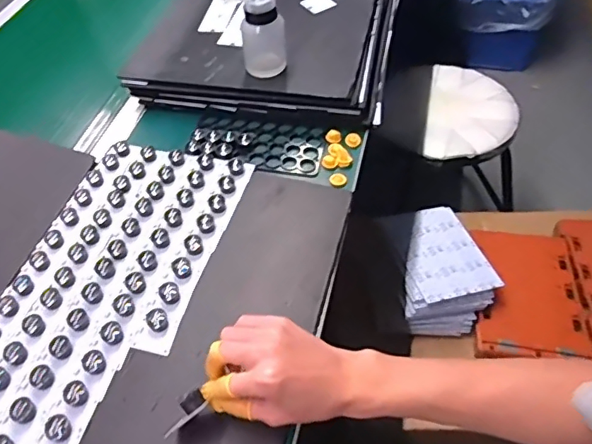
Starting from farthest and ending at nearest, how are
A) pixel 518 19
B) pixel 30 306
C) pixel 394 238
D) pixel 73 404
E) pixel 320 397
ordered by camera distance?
pixel 518 19 > pixel 394 238 > pixel 30 306 > pixel 73 404 > pixel 320 397

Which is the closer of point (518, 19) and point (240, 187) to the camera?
point (240, 187)

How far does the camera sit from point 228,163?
682 millimetres

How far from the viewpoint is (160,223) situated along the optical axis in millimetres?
631

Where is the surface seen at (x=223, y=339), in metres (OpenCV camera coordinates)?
(-0.066, 0.103, 0.469)

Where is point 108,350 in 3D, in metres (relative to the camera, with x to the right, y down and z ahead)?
(-0.199, 0.135, 0.540)

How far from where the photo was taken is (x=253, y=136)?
73.2cm

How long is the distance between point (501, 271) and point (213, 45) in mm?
624

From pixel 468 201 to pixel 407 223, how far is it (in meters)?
0.622

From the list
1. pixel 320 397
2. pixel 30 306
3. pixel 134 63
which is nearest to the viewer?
pixel 320 397

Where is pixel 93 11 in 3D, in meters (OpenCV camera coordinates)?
(-0.567, -0.589, 1.329)

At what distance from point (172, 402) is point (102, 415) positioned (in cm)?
7.0

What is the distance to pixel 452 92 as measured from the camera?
1.191 metres

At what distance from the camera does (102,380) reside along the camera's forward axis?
1.713 feet

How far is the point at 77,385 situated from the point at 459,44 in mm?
1656

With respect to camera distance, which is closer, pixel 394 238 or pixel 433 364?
pixel 433 364

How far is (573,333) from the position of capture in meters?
0.895

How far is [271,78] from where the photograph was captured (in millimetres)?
732

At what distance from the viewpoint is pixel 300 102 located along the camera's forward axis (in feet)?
2.367

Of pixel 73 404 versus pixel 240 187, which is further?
pixel 240 187

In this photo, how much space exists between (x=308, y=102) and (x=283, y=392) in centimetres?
41.8

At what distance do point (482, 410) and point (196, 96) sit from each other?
54.0 cm

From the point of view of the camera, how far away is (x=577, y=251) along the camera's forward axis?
978 mm
